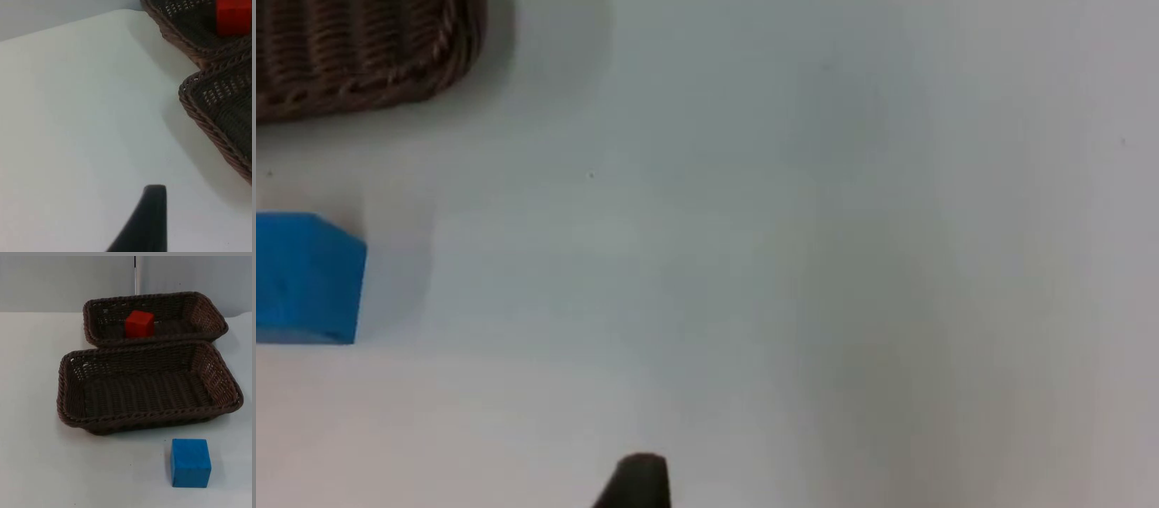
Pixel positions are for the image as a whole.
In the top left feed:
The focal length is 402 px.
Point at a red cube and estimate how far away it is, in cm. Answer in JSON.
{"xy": [234, 10], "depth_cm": 58.6}
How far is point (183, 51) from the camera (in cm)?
57.4
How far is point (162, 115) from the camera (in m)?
0.56
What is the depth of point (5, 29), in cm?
66.9
